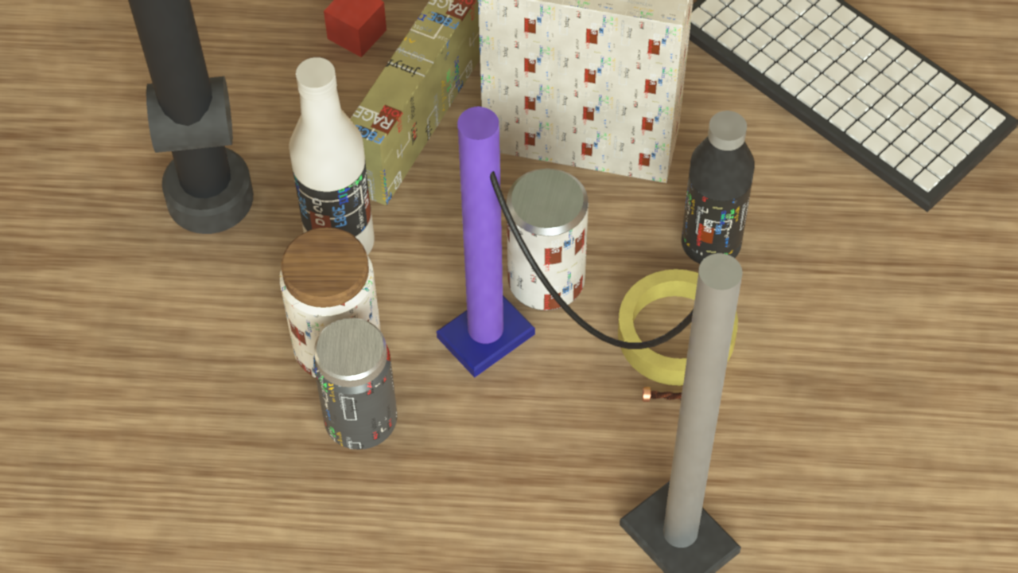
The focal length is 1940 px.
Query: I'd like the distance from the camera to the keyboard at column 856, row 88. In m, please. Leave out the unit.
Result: 1.76
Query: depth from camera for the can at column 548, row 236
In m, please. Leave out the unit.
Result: 1.56
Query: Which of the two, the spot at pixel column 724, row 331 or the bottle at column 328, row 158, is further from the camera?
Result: bottle at column 328, row 158
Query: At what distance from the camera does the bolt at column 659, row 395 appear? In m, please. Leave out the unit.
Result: 1.60
